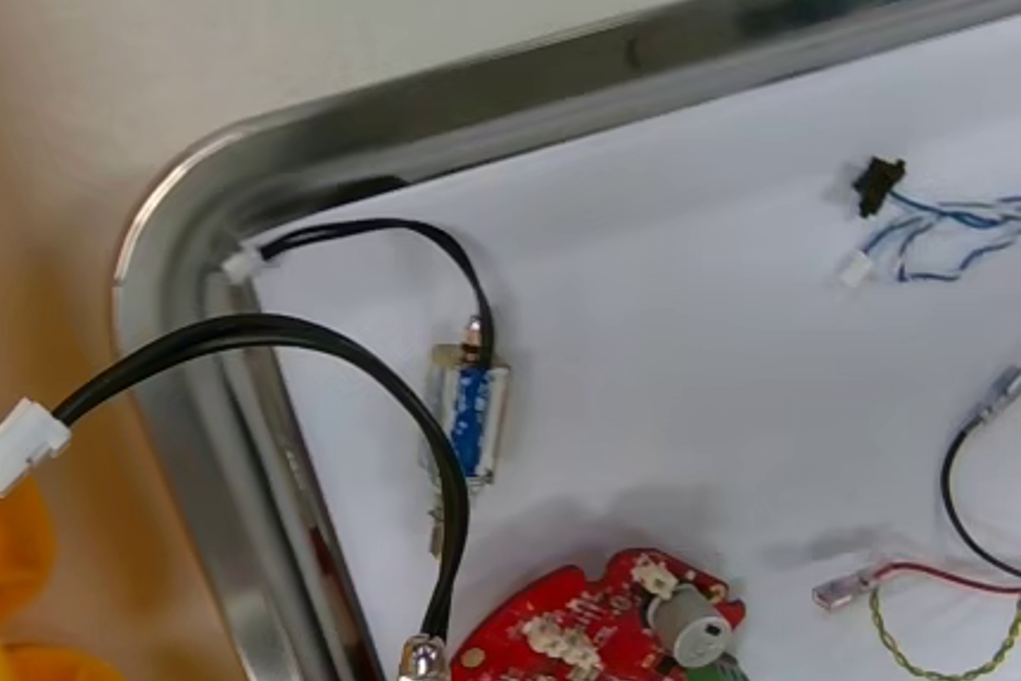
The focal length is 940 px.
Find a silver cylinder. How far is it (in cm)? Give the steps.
Position in the image: (687, 625)
Edges: (663, 601), (719, 657)
Size in pixels = √((719 - 663)² + (657 - 601)²) = 79 px
True size ≈ 1.9 cm
Distance from the camera = focal length × true size / size in pixels = 940 × 1.9 / 79 = 22.6 cm
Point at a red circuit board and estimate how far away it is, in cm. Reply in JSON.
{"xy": [575, 634], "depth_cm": 23.5}
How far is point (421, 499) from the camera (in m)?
0.232
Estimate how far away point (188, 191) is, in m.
0.173
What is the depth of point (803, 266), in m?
0.230
